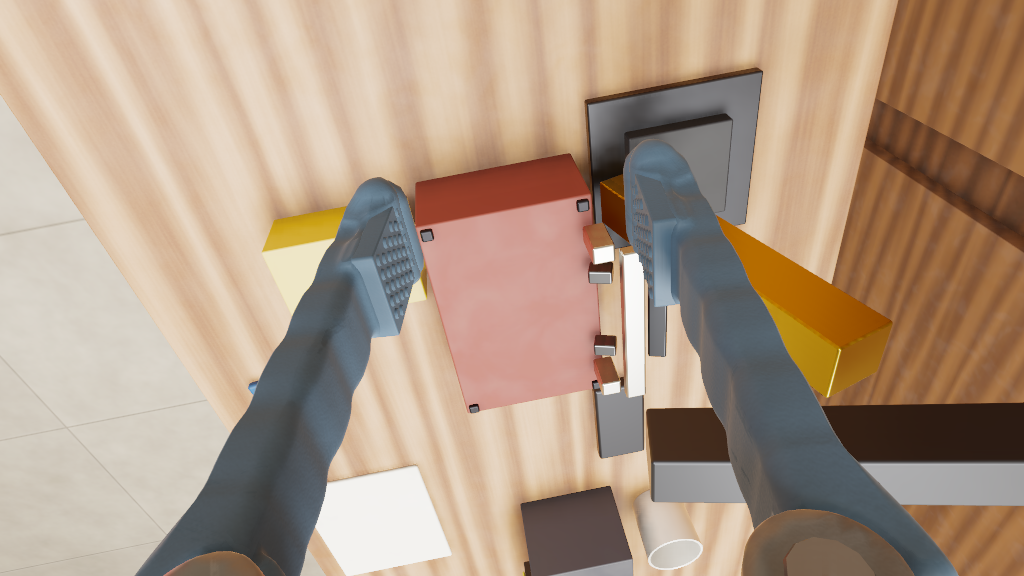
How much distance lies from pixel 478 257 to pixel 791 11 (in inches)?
12.61

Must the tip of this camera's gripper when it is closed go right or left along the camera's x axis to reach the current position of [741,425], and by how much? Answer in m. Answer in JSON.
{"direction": "right", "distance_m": 0.034}

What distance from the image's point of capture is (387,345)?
0.625 m

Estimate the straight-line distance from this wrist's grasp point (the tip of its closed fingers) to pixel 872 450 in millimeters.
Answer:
207

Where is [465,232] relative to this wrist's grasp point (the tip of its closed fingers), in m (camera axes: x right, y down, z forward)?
(-0.038, -0.021, 0.287)

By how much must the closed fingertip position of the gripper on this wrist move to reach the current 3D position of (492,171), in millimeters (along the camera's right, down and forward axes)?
(-19, -79, 337)

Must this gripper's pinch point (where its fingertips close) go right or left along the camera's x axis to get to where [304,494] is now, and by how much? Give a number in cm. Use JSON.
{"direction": "left", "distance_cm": 3.9}

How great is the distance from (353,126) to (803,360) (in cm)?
37.4

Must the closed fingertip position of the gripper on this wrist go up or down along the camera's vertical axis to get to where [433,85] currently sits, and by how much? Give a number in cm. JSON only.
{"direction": "up", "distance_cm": 14.0}

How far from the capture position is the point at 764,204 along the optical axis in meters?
0.581

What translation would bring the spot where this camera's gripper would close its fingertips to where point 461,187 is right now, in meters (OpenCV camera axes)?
(-0.045, -0.062, 0.321)

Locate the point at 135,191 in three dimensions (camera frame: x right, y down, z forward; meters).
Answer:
(-0.314, -0.081, 0.491)

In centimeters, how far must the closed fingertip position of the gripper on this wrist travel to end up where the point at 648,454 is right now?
17.4

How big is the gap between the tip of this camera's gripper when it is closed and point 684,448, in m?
0.164

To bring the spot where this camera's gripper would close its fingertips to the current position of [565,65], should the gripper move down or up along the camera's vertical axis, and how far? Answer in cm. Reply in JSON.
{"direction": "up", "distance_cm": 15.7}

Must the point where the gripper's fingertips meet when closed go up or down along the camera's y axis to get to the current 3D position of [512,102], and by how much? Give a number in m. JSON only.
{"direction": "up", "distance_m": 0.131}

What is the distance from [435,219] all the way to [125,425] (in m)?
1.681

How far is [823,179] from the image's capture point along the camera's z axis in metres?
0.572

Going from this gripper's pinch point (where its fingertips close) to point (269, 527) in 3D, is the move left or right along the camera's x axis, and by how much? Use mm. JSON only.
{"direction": "left", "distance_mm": 40}

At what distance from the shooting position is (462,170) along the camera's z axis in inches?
20.38
